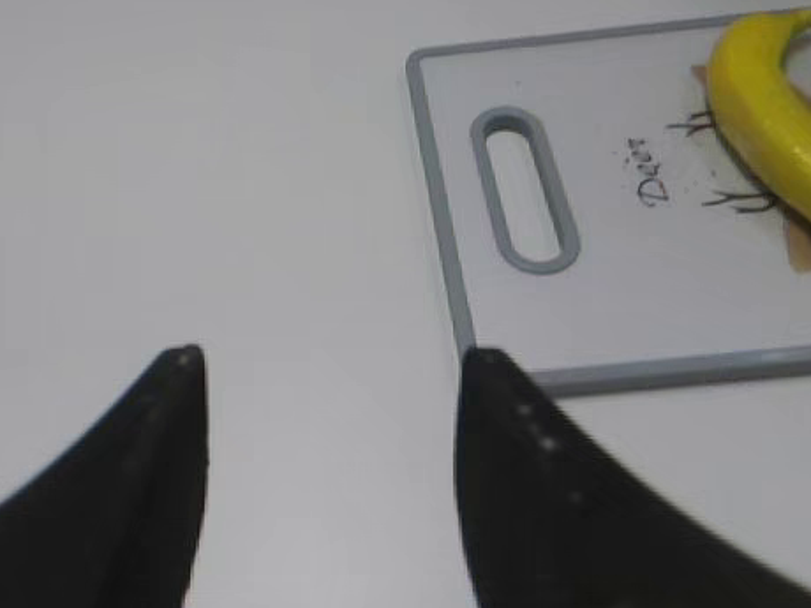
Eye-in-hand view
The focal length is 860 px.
Q1. What left-right shift would put the TCP in line with the banana?
a) 21.5 centimeters to the right
b) 21.5 centimeters to the left
A1. a

Q2. Along the approach direction, how far must the gripper still advance to reach the cutting board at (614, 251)?
a) 27.8 centimeters
b) 14.8 centimeters
A2. a

Q3. With 50 centimeters more along my pointing direction, would I still be short of the banana?
a) No
b) Yes
A3. a

Q4. The cutting board sits on which side of the fingers, left or right?
a) right
b) left
A4. a

